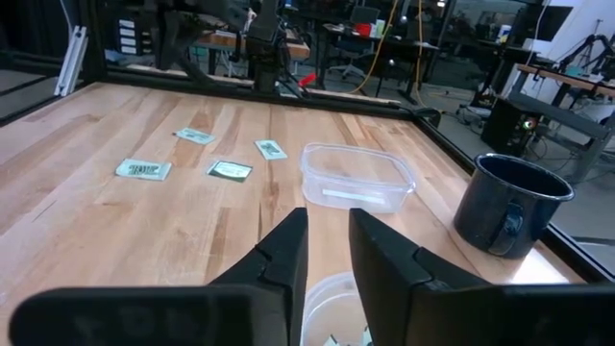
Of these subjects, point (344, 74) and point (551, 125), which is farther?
point (344, 74)

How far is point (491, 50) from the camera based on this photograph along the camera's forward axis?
3.501m

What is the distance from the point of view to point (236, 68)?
160.8cm

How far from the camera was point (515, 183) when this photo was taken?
38.1 centimetres

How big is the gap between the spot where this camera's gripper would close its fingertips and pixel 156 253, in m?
0.230

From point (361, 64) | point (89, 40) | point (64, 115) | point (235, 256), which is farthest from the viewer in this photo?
point (361, 64)

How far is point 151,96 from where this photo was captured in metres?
0.643

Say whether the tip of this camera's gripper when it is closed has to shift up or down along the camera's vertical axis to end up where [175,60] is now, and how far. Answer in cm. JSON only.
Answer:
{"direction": "up", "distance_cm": 18.1}

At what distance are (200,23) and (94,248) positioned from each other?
0.324 m

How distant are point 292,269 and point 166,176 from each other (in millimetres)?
369

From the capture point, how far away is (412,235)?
0.364 meters

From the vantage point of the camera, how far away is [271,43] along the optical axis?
647 mm

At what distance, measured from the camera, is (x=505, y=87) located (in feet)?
11.786

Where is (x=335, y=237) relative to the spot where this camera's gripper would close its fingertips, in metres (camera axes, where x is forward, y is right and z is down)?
(0.230, 0.023, 0.051)

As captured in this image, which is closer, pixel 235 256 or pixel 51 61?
pixel 235 256

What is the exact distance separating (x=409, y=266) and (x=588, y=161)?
3.505 m

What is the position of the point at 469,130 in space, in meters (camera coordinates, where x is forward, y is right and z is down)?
(3.719, 1.969, -0.517)

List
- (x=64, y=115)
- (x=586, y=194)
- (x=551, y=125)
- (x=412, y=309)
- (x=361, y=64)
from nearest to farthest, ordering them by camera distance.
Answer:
(x=412, y=309) → (x=64, y=115) → (x=586, y=194) → (x=551, y=125) → (x=361, y=64)

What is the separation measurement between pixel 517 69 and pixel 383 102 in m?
3.510

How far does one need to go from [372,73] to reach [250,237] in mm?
4281

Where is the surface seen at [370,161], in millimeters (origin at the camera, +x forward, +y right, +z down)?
(523, 110, -19)

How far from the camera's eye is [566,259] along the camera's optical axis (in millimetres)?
363

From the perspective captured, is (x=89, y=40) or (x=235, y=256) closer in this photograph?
(x=235, y=256)

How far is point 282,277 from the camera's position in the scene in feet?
0.204

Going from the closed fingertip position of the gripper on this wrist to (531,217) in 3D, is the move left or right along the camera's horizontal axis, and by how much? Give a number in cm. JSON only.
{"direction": "right", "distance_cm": 22.4}

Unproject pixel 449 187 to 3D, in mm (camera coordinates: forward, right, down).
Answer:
(490, 227, 22)

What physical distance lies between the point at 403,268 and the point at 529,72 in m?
4.139
